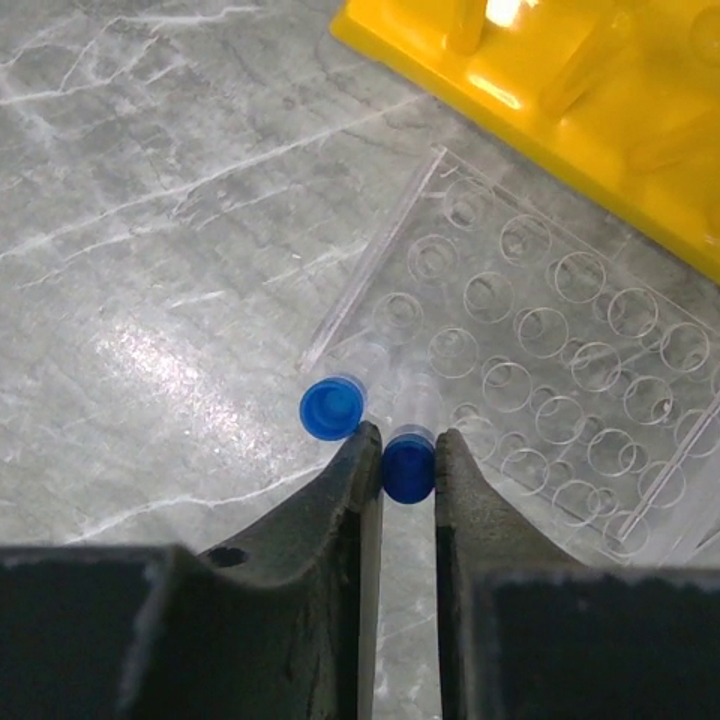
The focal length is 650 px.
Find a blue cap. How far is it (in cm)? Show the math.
Pixel: (333, 396)
Edge pixels: (299, 408), (363, 408)
Size in the image = 363 − 299 = 64 px
Real size ≈ 1.5 cm
Distance from the camera = focal length × real size / size in the image = 650 × 1.5 / 64 = 15.2 cm
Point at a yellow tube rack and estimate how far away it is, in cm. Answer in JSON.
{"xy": [639, 128], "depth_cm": 19.7}
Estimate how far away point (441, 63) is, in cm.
19.2
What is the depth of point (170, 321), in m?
0.217
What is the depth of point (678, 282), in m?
0.220
